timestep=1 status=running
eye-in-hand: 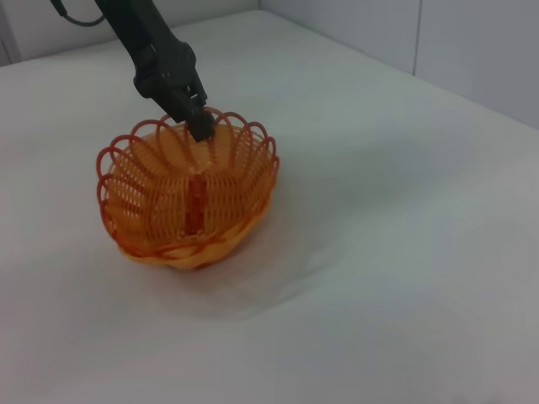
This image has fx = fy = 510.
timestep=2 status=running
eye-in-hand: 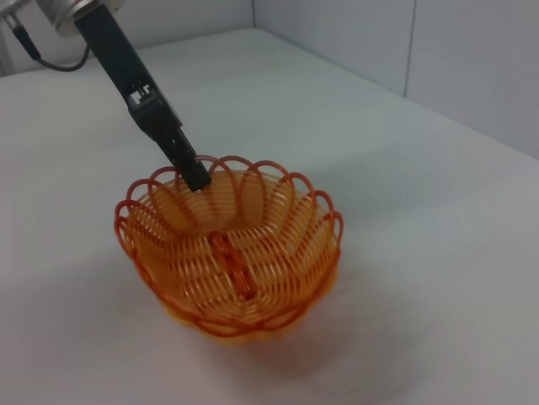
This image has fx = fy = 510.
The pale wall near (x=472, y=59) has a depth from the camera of five hundred eight millimetres.
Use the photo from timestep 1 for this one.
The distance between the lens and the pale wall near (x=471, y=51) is five hundred fifty-four millimetres.
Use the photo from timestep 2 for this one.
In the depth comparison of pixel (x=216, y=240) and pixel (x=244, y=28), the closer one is pixel (x=216, y=240).
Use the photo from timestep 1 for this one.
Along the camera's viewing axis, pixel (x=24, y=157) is five hundred fifty-seven millimetres out.
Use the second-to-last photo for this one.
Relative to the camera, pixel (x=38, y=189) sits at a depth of five hundred one millimetres.
